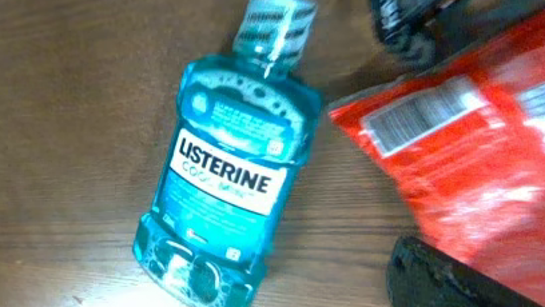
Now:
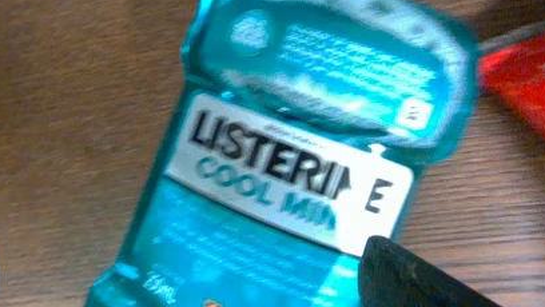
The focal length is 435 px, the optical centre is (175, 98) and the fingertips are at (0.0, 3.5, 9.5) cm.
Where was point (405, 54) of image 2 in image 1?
[269, 118]
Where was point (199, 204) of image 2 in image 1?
[183, 183]
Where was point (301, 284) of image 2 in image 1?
[229, 224]
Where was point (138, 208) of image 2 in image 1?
[160, 181]
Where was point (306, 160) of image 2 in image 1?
[227, 166]
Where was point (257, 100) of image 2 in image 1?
[203, 137]
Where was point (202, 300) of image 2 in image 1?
[185, 227]
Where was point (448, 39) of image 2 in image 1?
[292, 109]
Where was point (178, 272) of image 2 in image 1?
[175, 214]
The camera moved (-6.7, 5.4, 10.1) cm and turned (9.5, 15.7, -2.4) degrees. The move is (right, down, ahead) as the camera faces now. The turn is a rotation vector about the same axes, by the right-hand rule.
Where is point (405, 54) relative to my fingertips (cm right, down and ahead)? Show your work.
Match in image 1: (269, 118)
Lens distortion: small
Without the rotation = (269, 118) rotated by (-9.5, -15.7, 2.4) degrees = (146, 192)
Parallax in x = 146 - 405 = -259 px
Pixels from centre = 146 - 175 = -29 px
Depth = (focal length * move right - pixels from centre * move ahead) / parallax = (435 * (-6.7) - (-29) * 10.1) / (-259) = (-2914.5 - (-292.9)) / (-259) = -2621.6 / (-259) = 10.1 cm
Right of the camera = (x - centre x) * depth / focal length = (405 - 175) * 10.1 / 435 = 5.3 cm
Down from the camera = (y - centre y) * depth / focal length = (54 - 98) * 10.1 / 435 = -1.0 cm
Offset = (right, down, depth) - fingertips = (5.3, -1.0, 10.1) - (0.0, 3.5, 9.5) = (5.3, -4.5, 0.6) cm
Would closing now pinch that exact spot? no
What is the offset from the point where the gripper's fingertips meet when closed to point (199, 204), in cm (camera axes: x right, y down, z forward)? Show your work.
Match in image 1: (183, 183)
Lens distortion: small
Without the rotation = (183, 183) rotated by (-9.5, -15.7, 2.4) degrees = (53, 264)
Parallax in x = 53 - 199 = -146 px
Pixels from centre = 53 - 175 = -122 px
Depth = (focal length * move right - pixels from centre * move ahead) / parallax = (435 * (-6.7) - (-122) * 10.1) / (-146) = (-2914.5 - (-1232.2)) / (-146) = -1682.3 / (-146) = 11.5 cm
Right of the camera = (x - centre x) * depth / focal length = (199 - 175) * 11.5 / 435 = 0.6 cm
Down from the camera = (y - centre y) * depth / focal length = (204 - 98) * 11.5 / 435 = 2.8 cm
Offset = (right, down, depth) - fingertips = (0.6, 2.8, 11.5) - (0.0, 3.5, 9.5) = (0.6, -0.7, 2.0) cm
Would closing now pinch that exact spot? no
